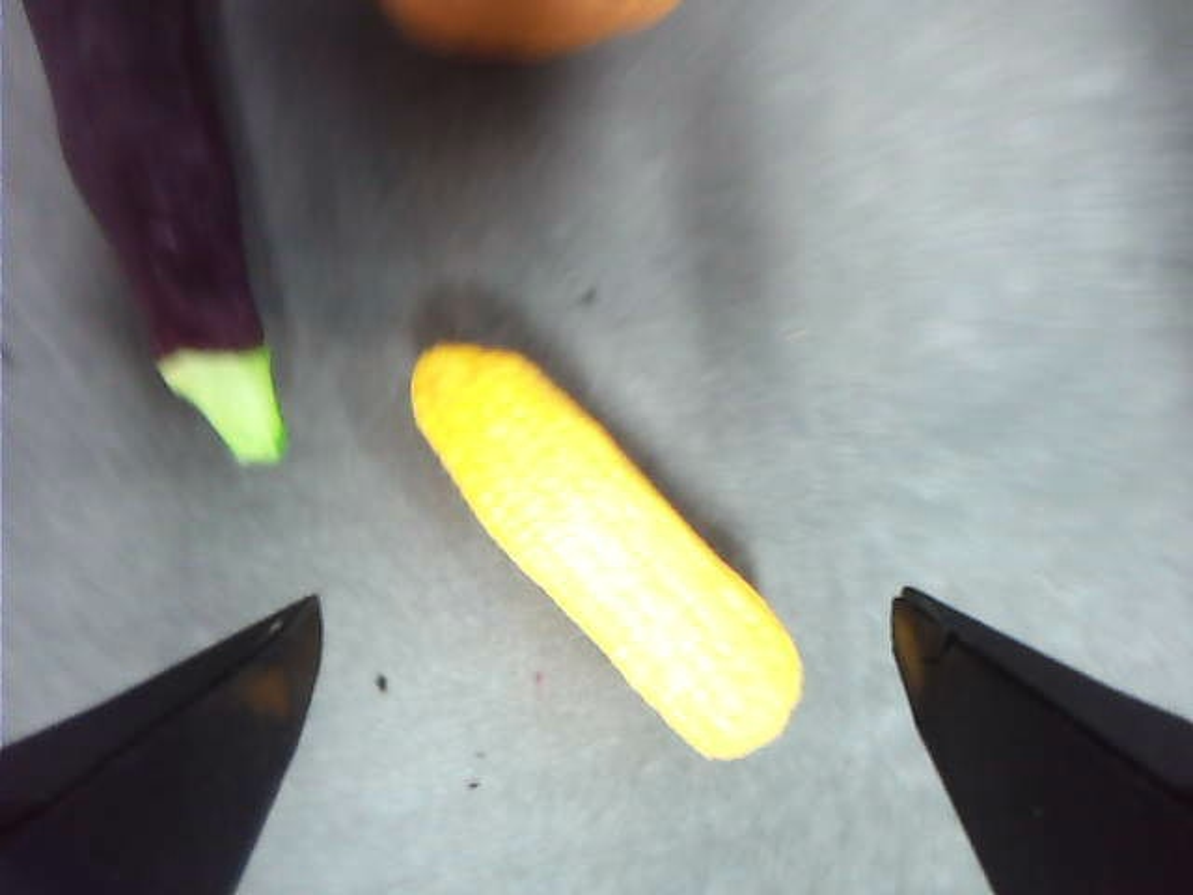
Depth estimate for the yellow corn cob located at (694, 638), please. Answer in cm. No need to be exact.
Approximately 21 cm.
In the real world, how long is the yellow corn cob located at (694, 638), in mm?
I'd guess 133 mm.
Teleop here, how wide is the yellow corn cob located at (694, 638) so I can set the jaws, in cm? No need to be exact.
The yellow corn cob located at (694, 638): about 4 cm.
